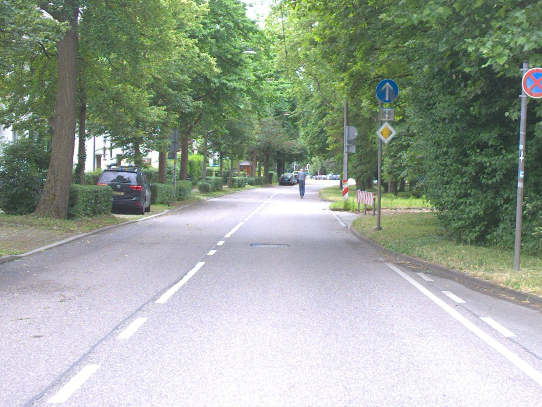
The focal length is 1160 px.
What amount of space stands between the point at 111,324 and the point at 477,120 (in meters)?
10.6

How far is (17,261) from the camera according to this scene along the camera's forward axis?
20209 mm

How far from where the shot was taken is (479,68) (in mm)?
19789

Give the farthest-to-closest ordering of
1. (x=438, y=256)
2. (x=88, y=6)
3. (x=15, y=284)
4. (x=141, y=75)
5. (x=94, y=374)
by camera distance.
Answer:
(x=141, y=75), (x=88, y=6), (x=438, y=256), (x=15, y=284), (x=94, y=374)

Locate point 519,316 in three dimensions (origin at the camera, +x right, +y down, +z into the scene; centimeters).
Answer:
(282, 128, 1316)

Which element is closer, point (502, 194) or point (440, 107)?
point (502, 194)

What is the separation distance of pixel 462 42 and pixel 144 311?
9.42 m

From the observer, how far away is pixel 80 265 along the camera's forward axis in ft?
65.3

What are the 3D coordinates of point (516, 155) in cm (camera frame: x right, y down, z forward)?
(411, -80, 1939)

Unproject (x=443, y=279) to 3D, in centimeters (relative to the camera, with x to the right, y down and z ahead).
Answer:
(266, 117, 1793)

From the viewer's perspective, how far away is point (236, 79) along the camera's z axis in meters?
50.7

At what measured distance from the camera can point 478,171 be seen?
821 inches

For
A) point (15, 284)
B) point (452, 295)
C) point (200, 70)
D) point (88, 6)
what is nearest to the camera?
point (452, 295)

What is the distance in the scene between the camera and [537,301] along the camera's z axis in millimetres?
14408

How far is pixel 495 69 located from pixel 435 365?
11.8 m

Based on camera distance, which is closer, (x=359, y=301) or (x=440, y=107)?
(x=359, y=301)

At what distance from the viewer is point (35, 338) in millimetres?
10983

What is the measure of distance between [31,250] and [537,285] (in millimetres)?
11216

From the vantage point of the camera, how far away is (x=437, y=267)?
1943cm

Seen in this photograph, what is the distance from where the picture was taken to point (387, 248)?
2478 cm

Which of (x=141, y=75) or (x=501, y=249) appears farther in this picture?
(x=141, y=75)

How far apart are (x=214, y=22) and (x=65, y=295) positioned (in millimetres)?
36785

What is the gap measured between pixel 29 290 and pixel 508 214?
9035 millimetres
